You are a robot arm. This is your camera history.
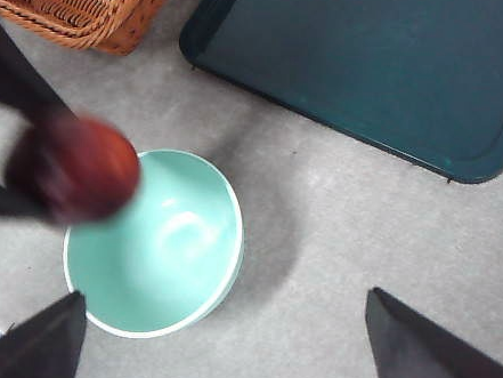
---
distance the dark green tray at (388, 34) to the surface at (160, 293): 249 mm.
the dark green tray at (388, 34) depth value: 383 mm.
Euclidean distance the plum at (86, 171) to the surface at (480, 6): 307 mm.
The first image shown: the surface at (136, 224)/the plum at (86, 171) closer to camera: The plum at (86, 171).
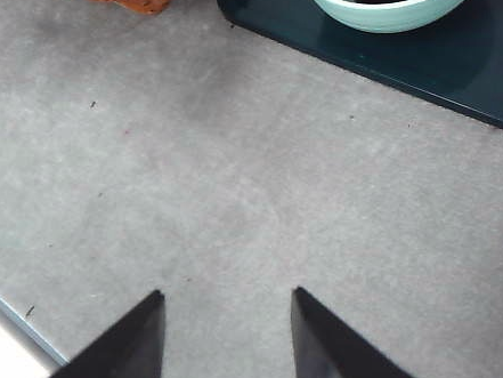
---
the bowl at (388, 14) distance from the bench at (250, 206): 135 mm.
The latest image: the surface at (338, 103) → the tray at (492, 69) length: 89 mm.
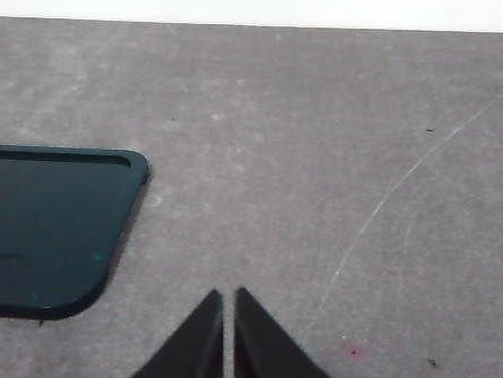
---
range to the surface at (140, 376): 83 mm.
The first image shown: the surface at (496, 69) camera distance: 352 mm.
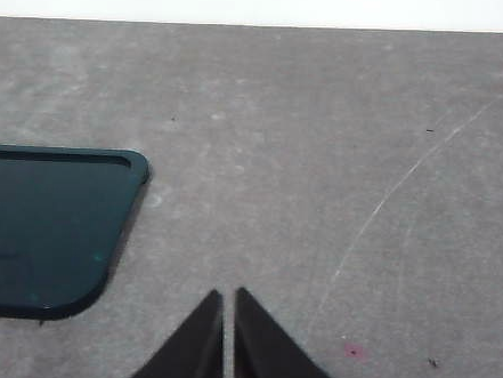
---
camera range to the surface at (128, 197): 344 mm.
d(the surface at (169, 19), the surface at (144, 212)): 416 mm.
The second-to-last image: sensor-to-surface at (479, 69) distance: 571 mm.
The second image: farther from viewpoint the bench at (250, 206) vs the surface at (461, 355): The bench at (250, 206).
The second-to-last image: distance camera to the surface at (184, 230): 326 mm.
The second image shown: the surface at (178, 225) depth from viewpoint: 333 mm.
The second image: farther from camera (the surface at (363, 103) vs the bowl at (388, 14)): The surface at (363, 103).
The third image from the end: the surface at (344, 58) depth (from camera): 335 mm.
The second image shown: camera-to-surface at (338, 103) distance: 331 mm.
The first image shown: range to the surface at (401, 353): 103 mm.
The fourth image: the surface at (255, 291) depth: 285 mm.
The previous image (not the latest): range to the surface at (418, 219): 345 mm.
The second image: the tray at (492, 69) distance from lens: 306 mm.
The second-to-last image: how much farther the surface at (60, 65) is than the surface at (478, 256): 233 mm.
